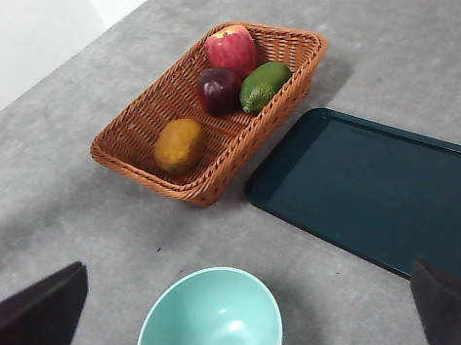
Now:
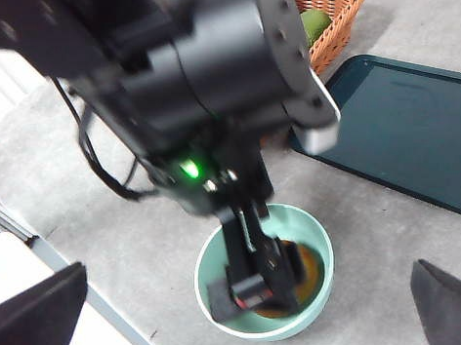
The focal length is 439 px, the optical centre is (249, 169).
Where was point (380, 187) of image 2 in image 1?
[334, 248]
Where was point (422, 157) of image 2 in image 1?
[376, 219]
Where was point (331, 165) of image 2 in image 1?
[287, 221]
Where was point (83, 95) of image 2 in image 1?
moved
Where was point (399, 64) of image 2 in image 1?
[356, 121]
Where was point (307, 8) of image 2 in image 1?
[269, 57]
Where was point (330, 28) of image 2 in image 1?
[290, 82]
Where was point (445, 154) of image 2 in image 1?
[398, 217]
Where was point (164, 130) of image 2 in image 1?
moved
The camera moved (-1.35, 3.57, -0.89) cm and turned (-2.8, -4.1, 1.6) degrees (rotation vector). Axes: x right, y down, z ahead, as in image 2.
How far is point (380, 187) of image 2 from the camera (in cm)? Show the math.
Match in image 1: (334, 248)
Lens distortion: small
With the camera's turn undone = (334, 248) rotated by (2.8, 4.1, -1.6) degrees = (368, 224)
Shift in y = 224 - 187 = 37 px
Pixels from centre = 224 - 169 = 55 px
Depth = (focal length × move down - pixels from centre × move ahead) / shift = (439 × 3.57 - 55 × (-0.89)) / 37 = (1567.23 - (-48.95)) / 37 = 1616.18 / 37 = 43.7 cm
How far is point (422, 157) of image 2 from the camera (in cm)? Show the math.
Match in image 1: (376, 219)
Lens distortion: small
With the camera's turn undone = (376, 219) rotated by (2.8, 4.1, -1.6) degrees = (411, 194)
Shift in y = 194 - 157 = 37 px
Pixels from centre = 194 - 169 = 25 px
Depth = (focal length × move down - pixels from centre × move ahead) / shift = (439 × 3.57 - 25 × (-0.89)) / 37 = (1567.23 - (-22.25)) / 37 = 1589.48 / 37 = 43.0 cm
